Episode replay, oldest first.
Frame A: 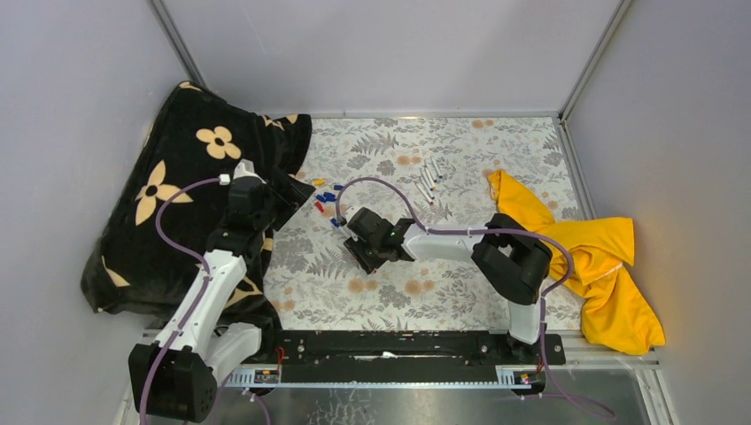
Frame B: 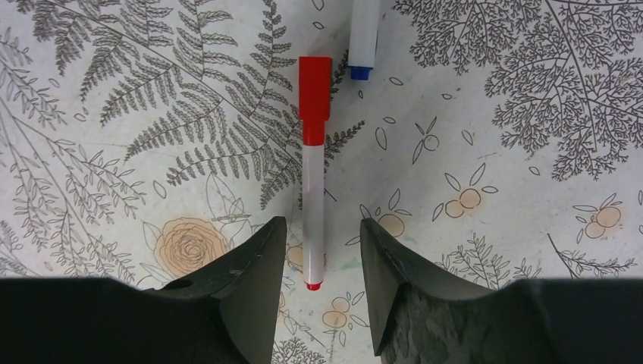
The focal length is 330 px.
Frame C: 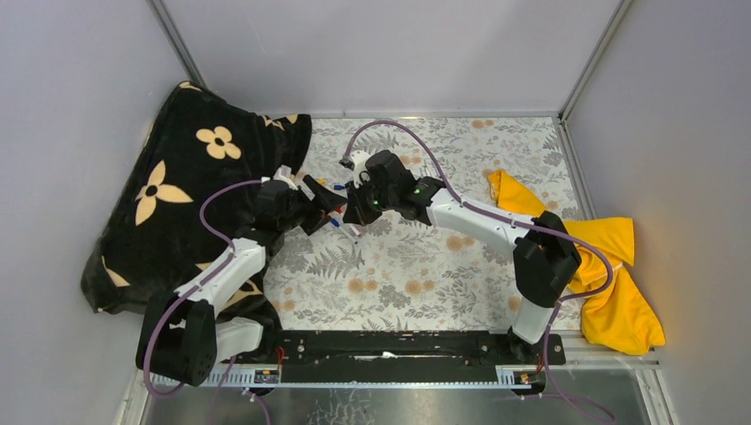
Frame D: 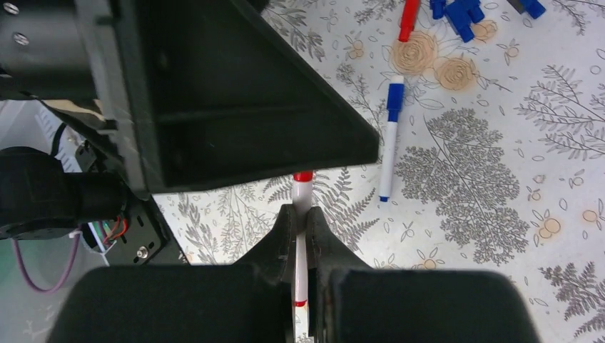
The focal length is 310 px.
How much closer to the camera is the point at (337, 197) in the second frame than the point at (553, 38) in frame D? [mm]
85 millimetres
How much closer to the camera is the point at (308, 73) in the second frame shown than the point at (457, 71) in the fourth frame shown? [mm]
138 millimetres
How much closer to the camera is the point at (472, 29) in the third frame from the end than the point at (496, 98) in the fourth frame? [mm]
126 millimetres
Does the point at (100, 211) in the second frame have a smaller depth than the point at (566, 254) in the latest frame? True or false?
True
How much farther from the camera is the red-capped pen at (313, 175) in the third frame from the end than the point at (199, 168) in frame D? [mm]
35 millimetres
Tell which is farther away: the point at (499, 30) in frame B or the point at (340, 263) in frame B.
The point at (340, 263) in frame B
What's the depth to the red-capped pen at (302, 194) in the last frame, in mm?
137 millimetres
